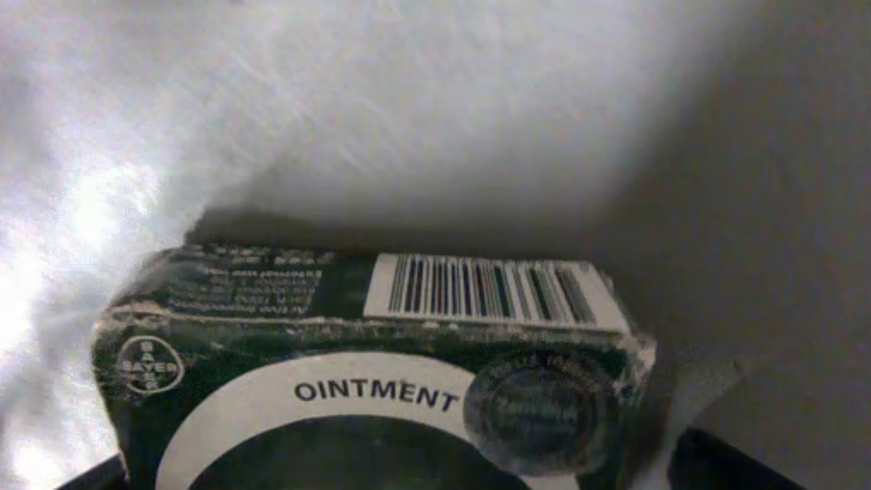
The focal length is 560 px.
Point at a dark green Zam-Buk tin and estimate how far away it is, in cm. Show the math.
Pixel: (373, 405)
Opposite edges: (108, 409), (635, 409)
Size in the image = 635 − 108 = 527 px
Actual size ≈ 6.1 cm
Distance from the camera = focal length × actual size / size in the image = 560 × 6.1 / 527 = 6.5 cm
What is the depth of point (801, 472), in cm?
9.2
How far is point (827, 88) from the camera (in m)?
0.068
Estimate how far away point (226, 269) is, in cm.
7.1
